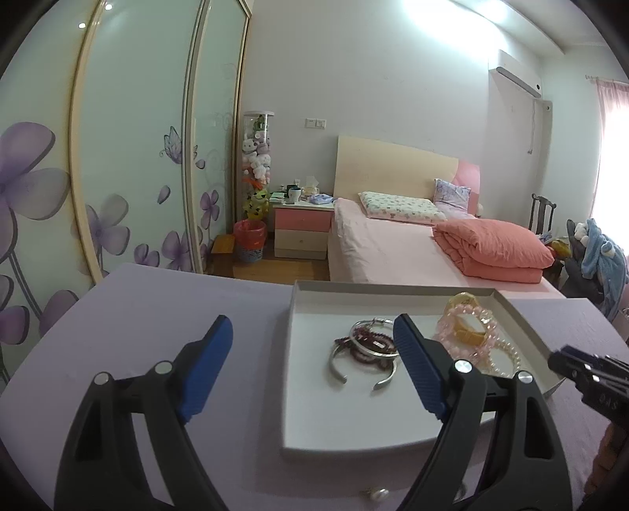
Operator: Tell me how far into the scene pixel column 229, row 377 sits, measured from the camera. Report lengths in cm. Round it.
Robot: 20 cm
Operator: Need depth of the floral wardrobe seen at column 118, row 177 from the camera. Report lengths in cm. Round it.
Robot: 65 cm
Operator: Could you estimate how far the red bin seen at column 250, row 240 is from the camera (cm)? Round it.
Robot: 179 cm
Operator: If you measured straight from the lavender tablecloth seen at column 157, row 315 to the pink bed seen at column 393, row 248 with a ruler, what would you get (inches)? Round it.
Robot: 48 in
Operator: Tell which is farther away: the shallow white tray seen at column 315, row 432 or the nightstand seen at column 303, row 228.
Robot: the nightstand
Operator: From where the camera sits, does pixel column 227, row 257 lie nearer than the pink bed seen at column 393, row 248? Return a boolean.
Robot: false
